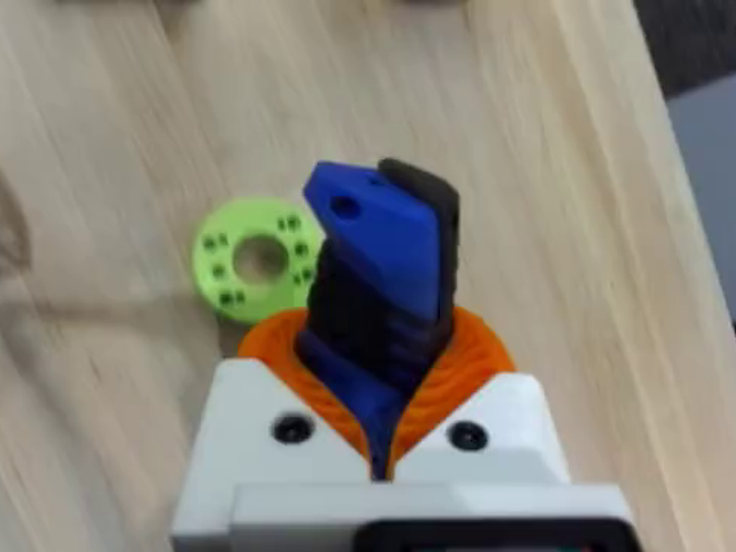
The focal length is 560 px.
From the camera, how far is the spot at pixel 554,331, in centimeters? 49.9
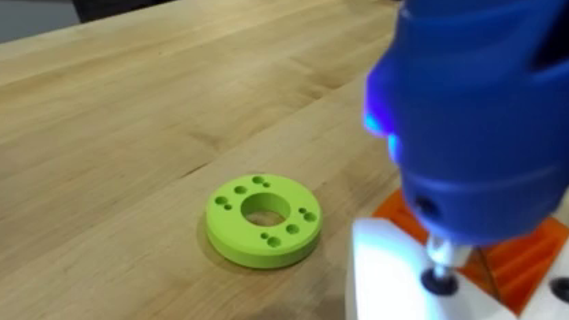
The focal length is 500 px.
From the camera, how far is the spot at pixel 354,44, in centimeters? 71.7
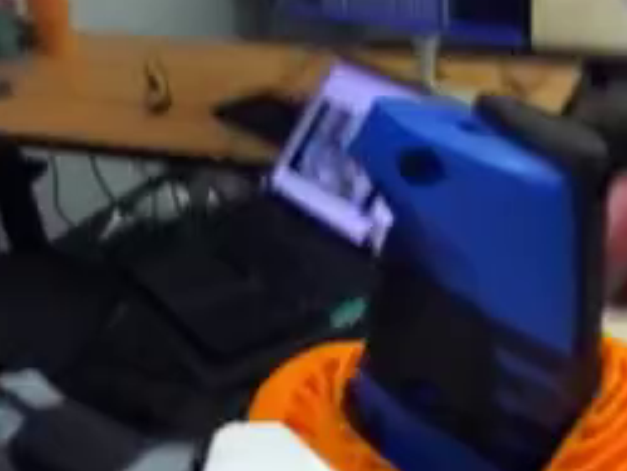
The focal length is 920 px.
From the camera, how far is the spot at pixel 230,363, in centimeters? 93.2
